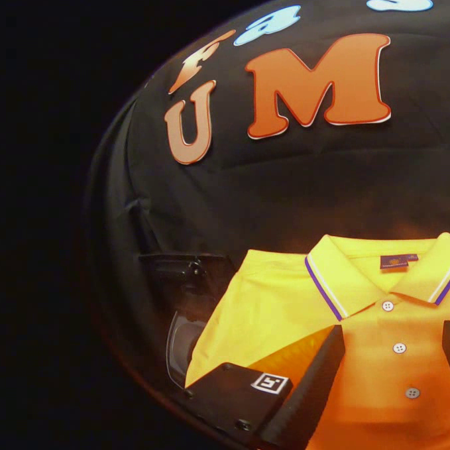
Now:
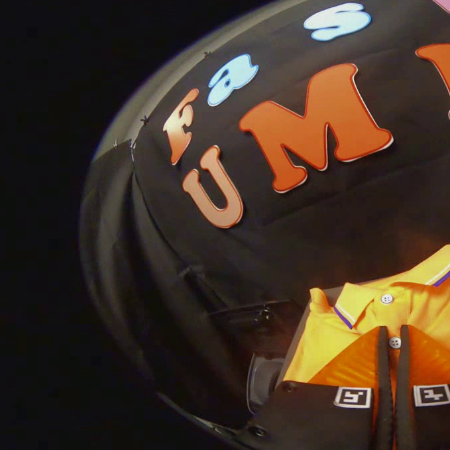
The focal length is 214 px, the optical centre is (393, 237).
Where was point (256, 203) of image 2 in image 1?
[224, 144]
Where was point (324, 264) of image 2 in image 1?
[271, 225]
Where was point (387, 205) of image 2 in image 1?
[354, 180]
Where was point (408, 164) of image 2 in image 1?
[393, 144]
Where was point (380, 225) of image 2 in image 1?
[340, 198]
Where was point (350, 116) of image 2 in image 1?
[359, 82]
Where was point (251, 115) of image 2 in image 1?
[263, 58]
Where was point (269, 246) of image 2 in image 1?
[222, 194]
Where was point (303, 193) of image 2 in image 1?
[275, 144]
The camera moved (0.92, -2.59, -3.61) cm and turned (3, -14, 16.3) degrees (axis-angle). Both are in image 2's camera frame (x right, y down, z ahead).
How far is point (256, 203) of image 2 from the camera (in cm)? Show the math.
Same point in image 1: (224, 144)
Lens distortion: too large to triangulate
Depth ≈ 59.2 cm
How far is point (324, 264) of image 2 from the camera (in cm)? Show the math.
Same point in image 1: (271, 225)
Lens distortion: too large to triangulate
Depth ≈ 74.0 cm
